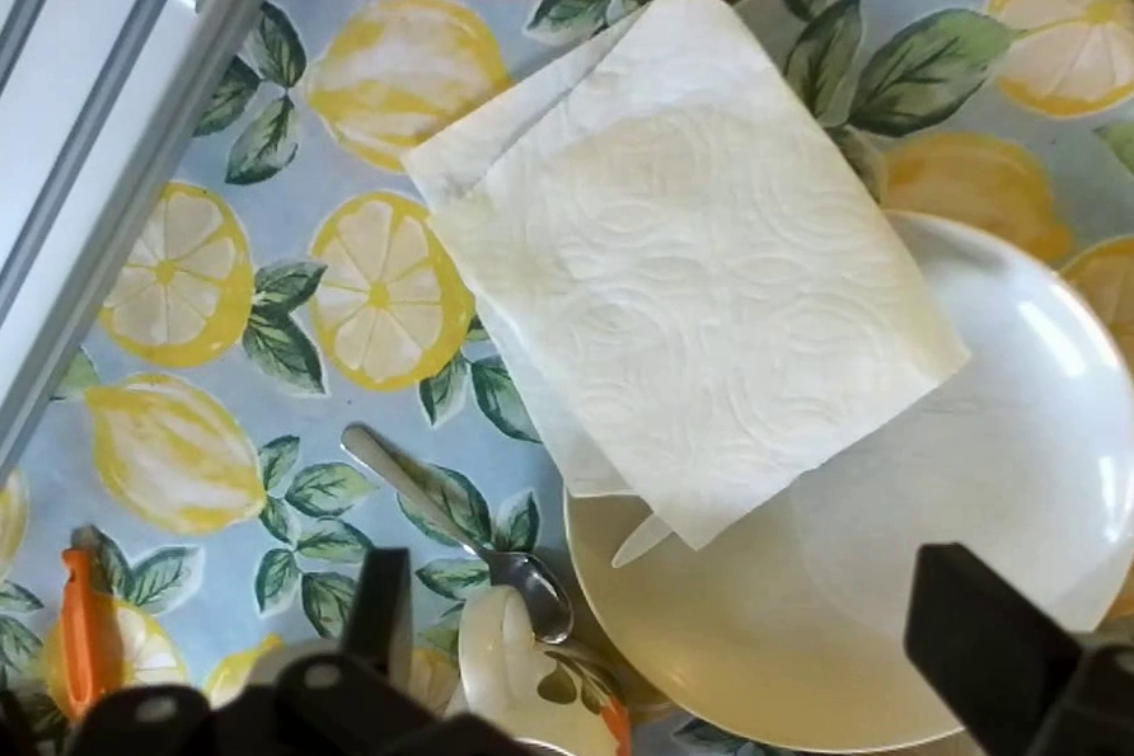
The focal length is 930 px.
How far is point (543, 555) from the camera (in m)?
0.41
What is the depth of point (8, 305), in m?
0.38
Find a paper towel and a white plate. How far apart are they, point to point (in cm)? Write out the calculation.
Paper towel: pixel (689, 264), depth ~ 34.5 cm
White plate: pixel (1018, 533), depth ~ 36.9 cm
Difference in the image plane ~ 16.9 cm
Depth difference = 36.9 - 34.5 = 2.4 cm
Total distance = sqrt(difference in the image plane**2 + depth difference**2) = sqrt(16.9**2 + 2.4**2) = 17.1 cm
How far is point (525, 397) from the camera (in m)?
0.37
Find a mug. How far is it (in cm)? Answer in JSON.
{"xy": [549, 699], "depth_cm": 35.4}
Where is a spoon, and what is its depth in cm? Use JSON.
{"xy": [436, 502], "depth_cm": 41.3}
